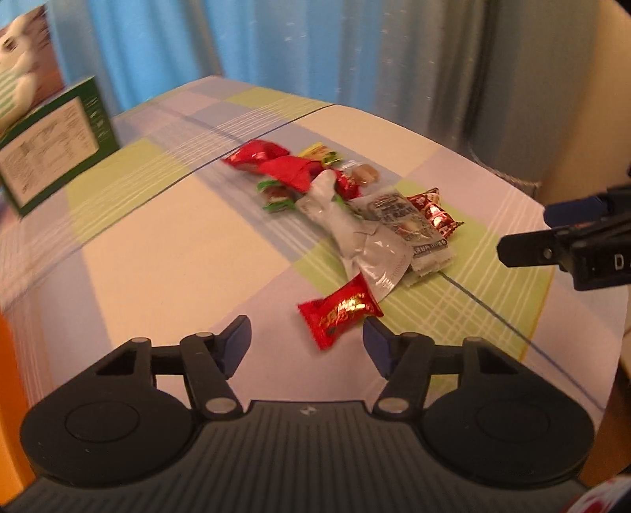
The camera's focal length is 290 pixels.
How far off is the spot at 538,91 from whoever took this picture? The camera is 65.7 centimetres from the spot at 538,91.
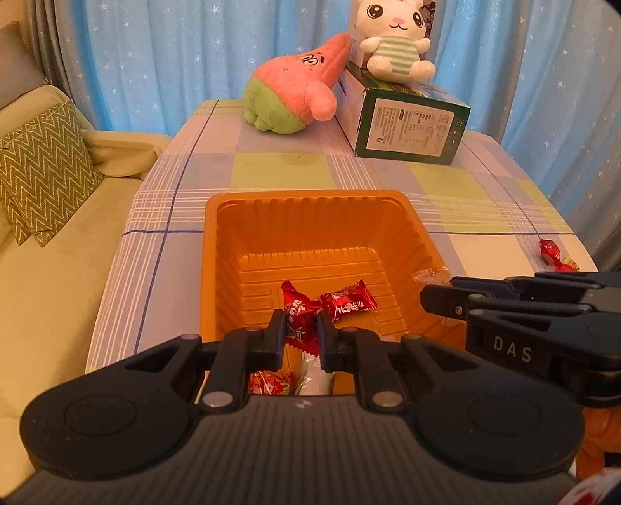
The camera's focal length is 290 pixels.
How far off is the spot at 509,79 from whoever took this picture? The camera is 52.7 centimetres from the spot at 509,79.
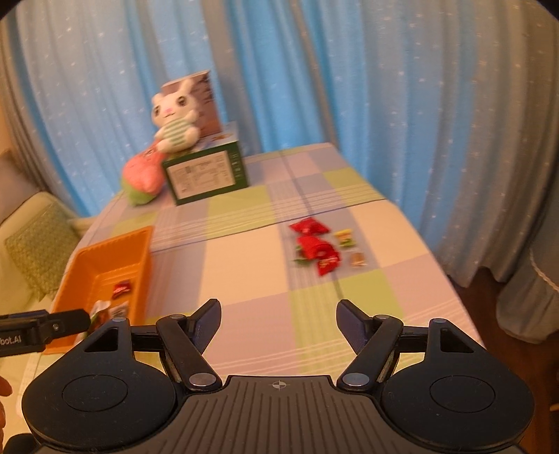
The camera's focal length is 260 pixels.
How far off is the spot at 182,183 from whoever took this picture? The camera is 62.0 centimetres from the spot at 182,183.
